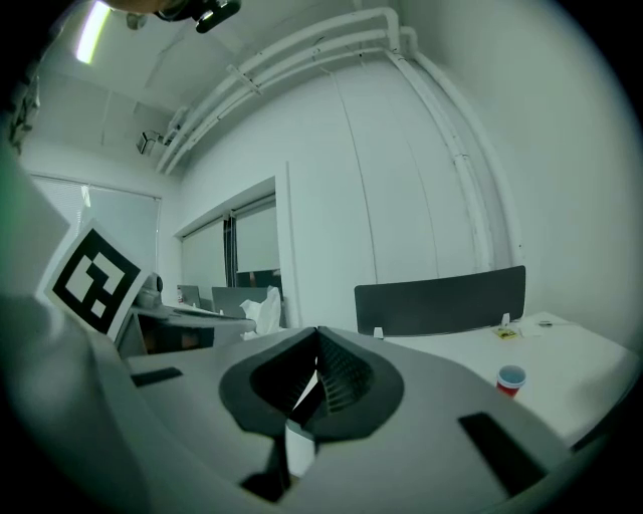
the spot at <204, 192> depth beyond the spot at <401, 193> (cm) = 76
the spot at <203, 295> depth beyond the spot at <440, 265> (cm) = 100
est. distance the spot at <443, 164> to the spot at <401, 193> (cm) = 30
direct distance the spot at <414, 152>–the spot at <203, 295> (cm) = 246
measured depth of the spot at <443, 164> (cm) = 59
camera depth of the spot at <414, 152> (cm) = 65
